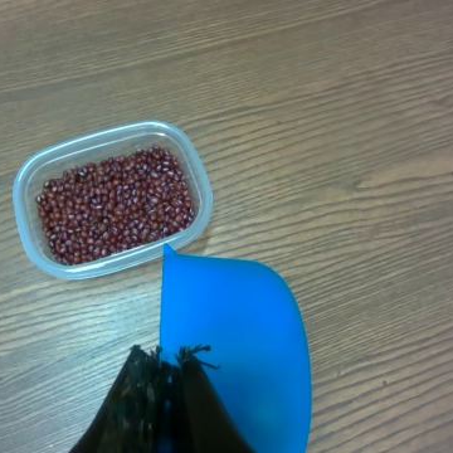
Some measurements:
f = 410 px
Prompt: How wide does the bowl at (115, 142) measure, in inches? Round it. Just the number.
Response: 6

